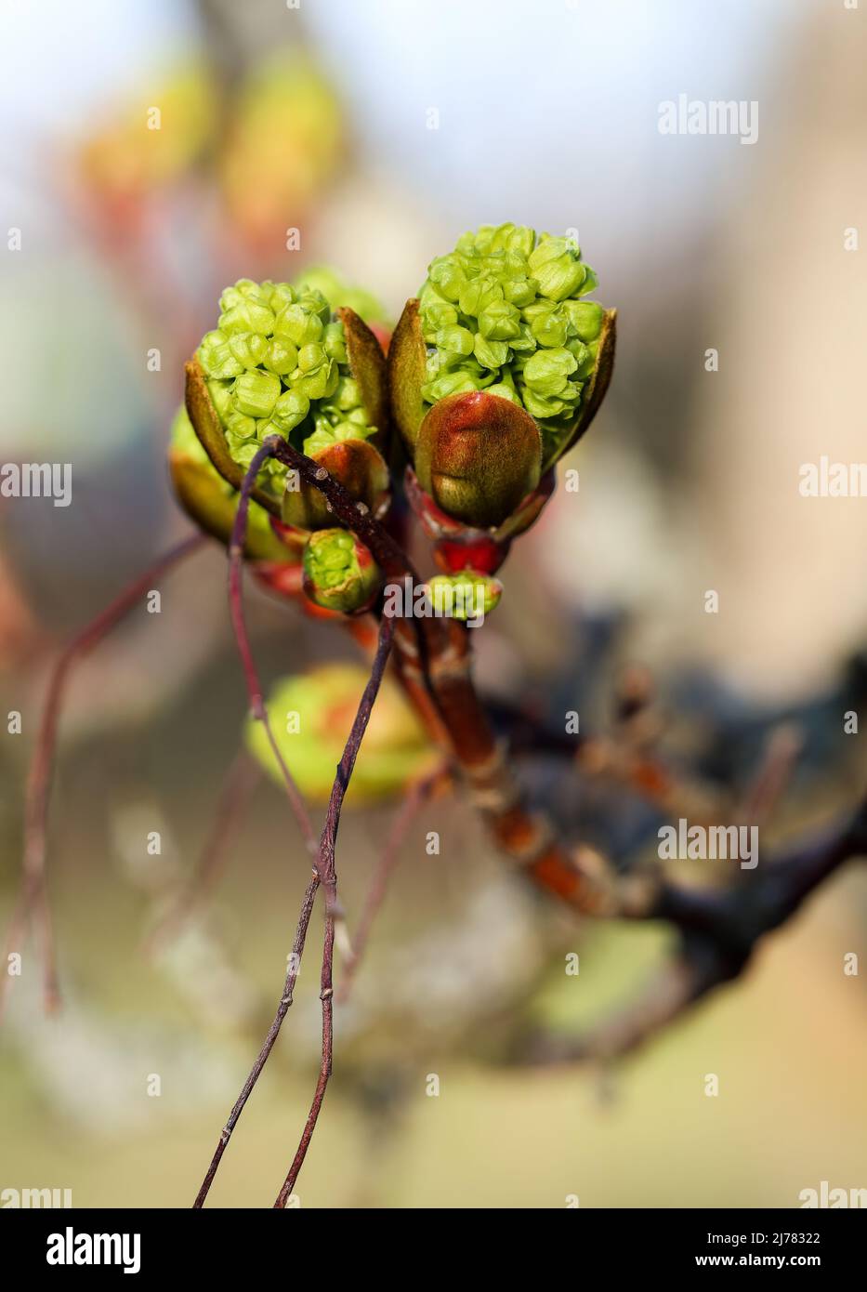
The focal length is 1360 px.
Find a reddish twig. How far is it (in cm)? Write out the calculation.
Pixel: (331, 891)
Endpoints: (280, 1206), (387, 618)
Size in the image = √((387 − 280)² + (1206 − 618)²) = 598 px
Actual size ≈ 3.2 cm
Distance = focal length × actual size ÷ size in the image = 1360 × 3.2 ÷ 598 = 7.3 cm
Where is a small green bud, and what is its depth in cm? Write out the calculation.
Pixel: (284, 376)
Endpoints: (207, 451), (364, 296)
Size in the image = √((364 − 207)² + (451 − 296)²) = 221 px
Actual size ≈ 1.2 cm
Distance = focal length × actual size ÷ size in the image = 1360 × 1.2 ÷ 221 = 7.4 cm
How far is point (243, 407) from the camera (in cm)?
7.6
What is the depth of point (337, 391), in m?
0.078
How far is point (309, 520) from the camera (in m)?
0.080
